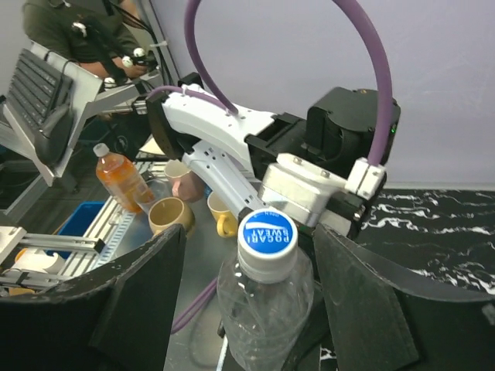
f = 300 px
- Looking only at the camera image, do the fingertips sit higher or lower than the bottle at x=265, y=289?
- Higher
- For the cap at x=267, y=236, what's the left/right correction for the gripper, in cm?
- Right 0.9 centimeters
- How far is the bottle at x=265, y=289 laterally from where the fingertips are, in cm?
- Right 1.0 centimeters
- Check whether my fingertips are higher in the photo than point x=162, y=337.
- Yes
